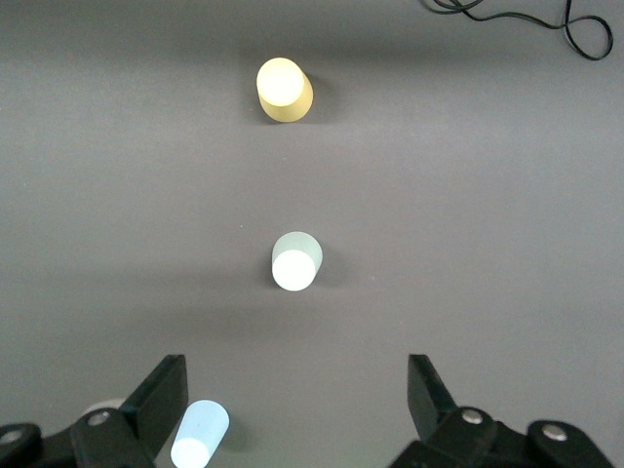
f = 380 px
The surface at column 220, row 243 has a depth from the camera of 0.577m.
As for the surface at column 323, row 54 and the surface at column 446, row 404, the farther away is the surface at column 323, row 54.
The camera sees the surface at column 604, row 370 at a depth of 0.609m.
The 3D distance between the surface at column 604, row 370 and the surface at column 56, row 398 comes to 0.908m.
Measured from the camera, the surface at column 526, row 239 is 0.571m away.
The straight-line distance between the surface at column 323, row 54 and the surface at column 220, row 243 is 0.312m.
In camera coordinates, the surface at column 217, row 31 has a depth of 0.523m.
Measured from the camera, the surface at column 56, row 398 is 0.628m away.
